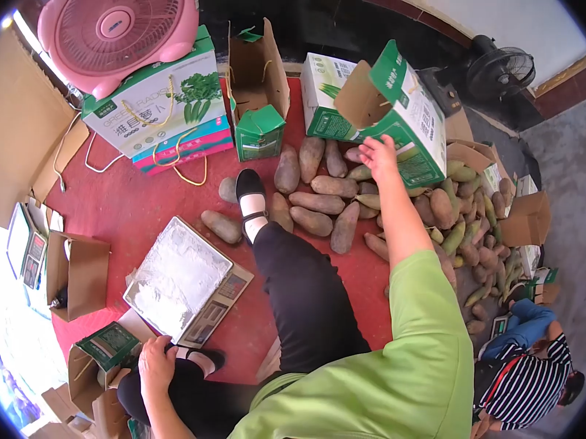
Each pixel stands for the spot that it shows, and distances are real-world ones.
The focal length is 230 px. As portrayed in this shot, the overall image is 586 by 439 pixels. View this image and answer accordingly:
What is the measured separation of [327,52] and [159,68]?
2.231 feet

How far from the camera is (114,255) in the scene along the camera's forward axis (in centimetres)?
62.5

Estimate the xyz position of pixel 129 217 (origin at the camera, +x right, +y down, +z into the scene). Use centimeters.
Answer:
(-58.7, -0.6, 65.0)

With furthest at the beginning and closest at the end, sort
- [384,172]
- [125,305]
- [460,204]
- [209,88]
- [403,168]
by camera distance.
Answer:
[460,204] > [125,305] > [403,168] > [209,88] > [384,172]

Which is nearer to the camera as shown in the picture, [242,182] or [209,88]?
[209,88]

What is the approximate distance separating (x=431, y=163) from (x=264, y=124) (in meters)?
0.440

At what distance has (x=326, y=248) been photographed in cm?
75.9

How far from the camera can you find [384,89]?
1.379 feet

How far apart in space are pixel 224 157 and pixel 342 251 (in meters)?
0.512

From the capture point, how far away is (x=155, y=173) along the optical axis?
0.679 meters

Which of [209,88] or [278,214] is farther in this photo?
[278,214]

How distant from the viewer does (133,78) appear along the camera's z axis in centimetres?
33.3

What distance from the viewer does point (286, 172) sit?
2.263ft

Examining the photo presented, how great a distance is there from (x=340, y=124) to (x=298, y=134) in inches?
7.62

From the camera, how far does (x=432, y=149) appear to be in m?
0.482

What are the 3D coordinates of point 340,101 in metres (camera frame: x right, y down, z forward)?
(0.126, -0.310, 0.523)

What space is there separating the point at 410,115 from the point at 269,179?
488 mm

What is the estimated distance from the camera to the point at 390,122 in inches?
17.78

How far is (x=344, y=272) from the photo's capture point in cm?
74.8

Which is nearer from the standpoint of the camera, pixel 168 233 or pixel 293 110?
pixel 168 233

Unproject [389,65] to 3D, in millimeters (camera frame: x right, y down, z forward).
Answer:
(257, -407, 450)

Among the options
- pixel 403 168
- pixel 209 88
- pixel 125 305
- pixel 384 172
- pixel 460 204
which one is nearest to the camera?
pixel 384 172

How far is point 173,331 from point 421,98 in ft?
3.323
